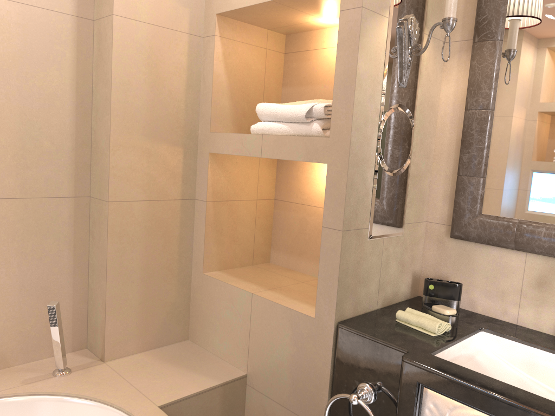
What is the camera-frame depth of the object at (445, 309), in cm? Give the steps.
Edges: (431, 306), (456, 314)
Actual span parallel to the image plane ≈ 8.2 cm
Apparent span = √((456 - 431)² + (314 - 306)²) = 26 px
Focal length ≈ 480 px
Distance = focal length · actual span / apparent span = 480 · 8.2 / 26 = 151.4 cm
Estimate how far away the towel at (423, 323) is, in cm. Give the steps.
Edges: (396, 312), (447, 331)
Actual span parallel to the image plane ≈ 16.8 cm
Apparent span = √((447 - 396)² + (331 - 312)²) = 54 px
Distance = focal length · actual span / apparent span = 480 · 16.8 / 54 = 149.3 cm
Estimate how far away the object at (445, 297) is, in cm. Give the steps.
Edges: (423, 292), (461, 298)
Actual span parallel to the image plane ≈ 13.0 cm
Apparent span = √((461 - 423)² + (298 - 292)²) = 38 px
Distance = focal length · actual span / apparent span = 480 · 13.0 / 38 = 164.2 cm
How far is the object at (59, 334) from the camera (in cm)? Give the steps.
Edges: (55, 301), (62, 375)
Actual span parallel to the image plane ≈ 25.1 cm
Apparent span = √((62 - 55)² + (375 - 301)²) = 74 px
Distance = focal length · actual span / apparent span = 480 · 25.1 / 74 = 162.8 cm
